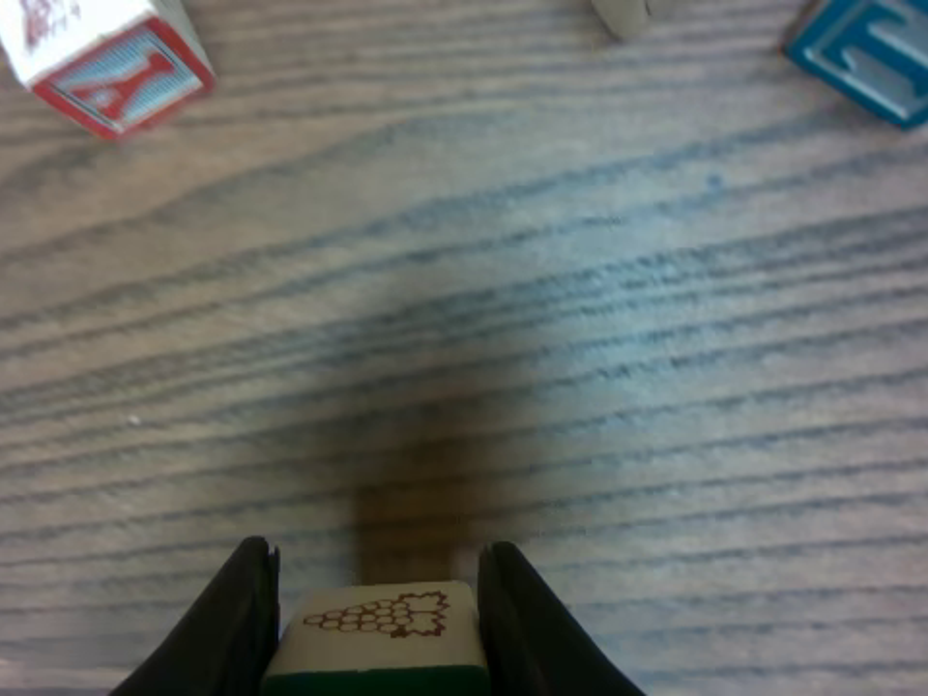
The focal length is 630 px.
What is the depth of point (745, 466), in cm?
12.5
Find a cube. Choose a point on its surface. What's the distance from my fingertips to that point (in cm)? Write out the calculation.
Where the fingertips would meet: at (399, 575), depth ≈ 9.5 cm
Cube: at (107, 55), depth ≈ 11.9 cm
Forward = object depth - fingertip depth = 11.9 - 9.5 = 2.4 cm
Right of the fingertips ≈ -5.6 cm
Down from the fingertips ≈ -9.0 cm
Straight-line distance = √(forward² + right² + down²) = √(2.4² + (-5.6)² + (-9.0)²) = 10.9 cm
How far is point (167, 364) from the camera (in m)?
0.142
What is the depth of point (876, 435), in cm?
12.2
